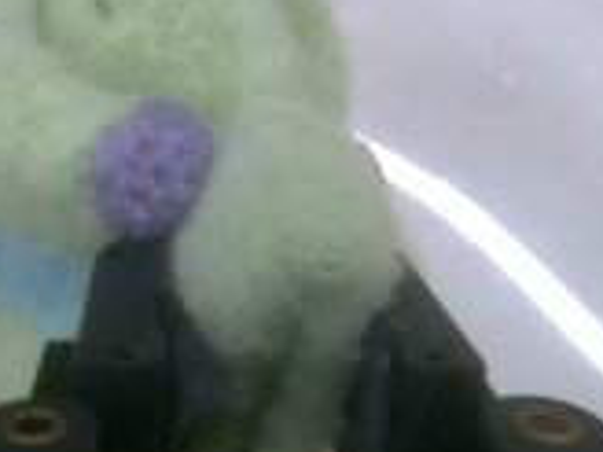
Input: Which is farther away in this picture, the spot at pixel column 189, row 148 or the spot at pixel column 571, row 145?
(1) the spot at pixel column 189, row 148
(2) the spot at pixel column 571, row 145
Output: 2
Input: Which is farther away in this picture, the spot at pixel column 215, row 16 or the spot at pixel column 288, row 303?
(1) the spot at pixel column 288, row 303
(2) the spot at pixel column 215, row 16
Output: 2
Input: Which is farther away in this picture, the spot at pixel column 472, row 23 or the spot at pixel column 332, row 163?
(1) the spot at pixel column 332, row 163
(2) the spot at pixel column 472, row 23
Output: 2
Input: Estimate the distance that separates the spot at pixel column 97, row 123 and the spot at pixel column 189, row 148.
(1) 1.2 centimeters
(2) 2.4 centimeters
Output: 1
Input: please estimate depth for the spot at pixel column 97, row 123
(1) 9.5 centimeters
(2) 17.7 centimeters
Output: 1
